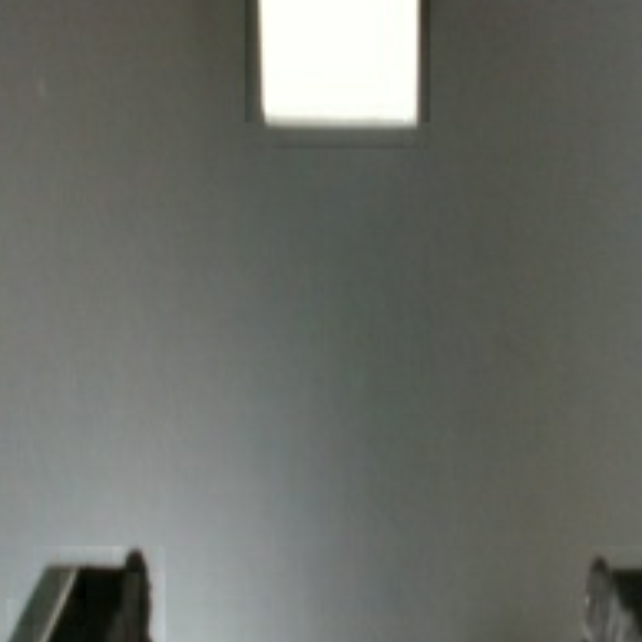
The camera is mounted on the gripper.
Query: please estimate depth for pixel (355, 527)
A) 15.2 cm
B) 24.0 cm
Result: A
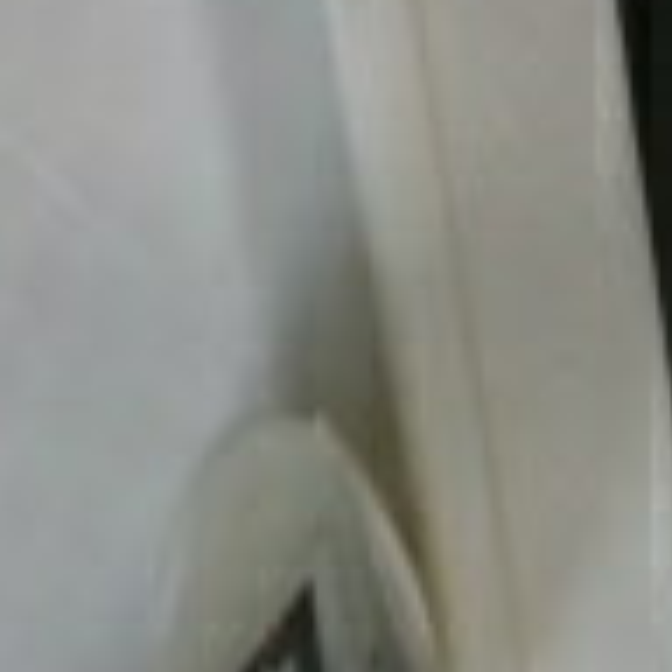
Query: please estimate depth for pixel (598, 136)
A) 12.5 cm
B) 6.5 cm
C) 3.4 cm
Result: A
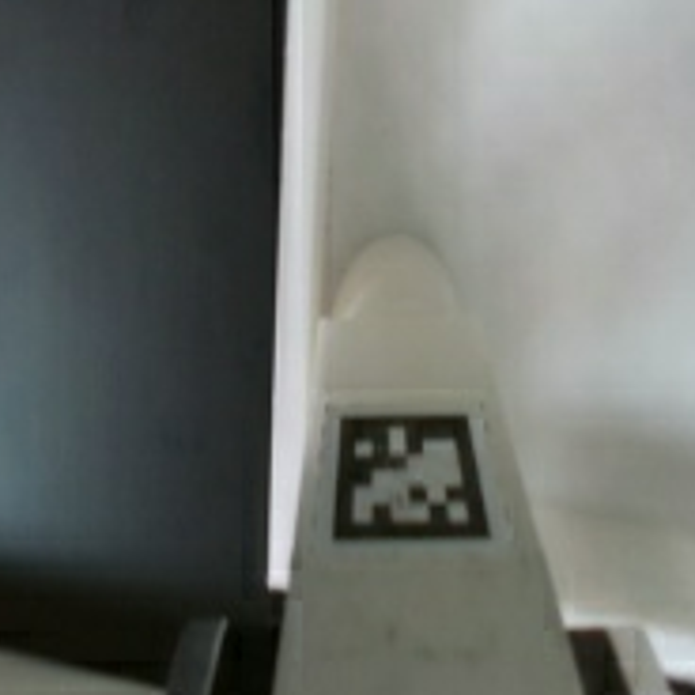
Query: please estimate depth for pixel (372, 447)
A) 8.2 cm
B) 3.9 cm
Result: A
